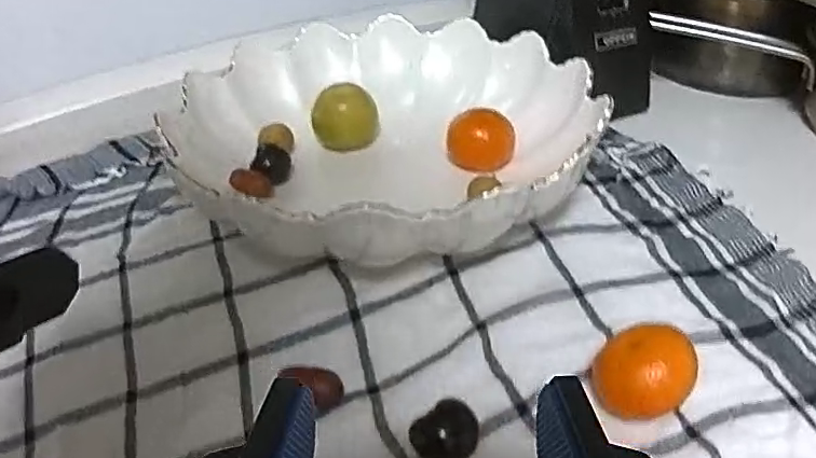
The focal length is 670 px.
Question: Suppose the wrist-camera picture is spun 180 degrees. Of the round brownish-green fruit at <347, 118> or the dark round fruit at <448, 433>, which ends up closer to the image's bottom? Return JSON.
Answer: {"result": "the round brownish-green fruit"}

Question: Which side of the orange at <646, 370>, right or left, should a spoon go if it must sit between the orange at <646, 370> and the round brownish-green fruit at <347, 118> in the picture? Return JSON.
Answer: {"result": "left"}

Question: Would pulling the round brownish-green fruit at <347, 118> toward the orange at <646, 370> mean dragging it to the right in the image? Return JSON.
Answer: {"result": "yes"}

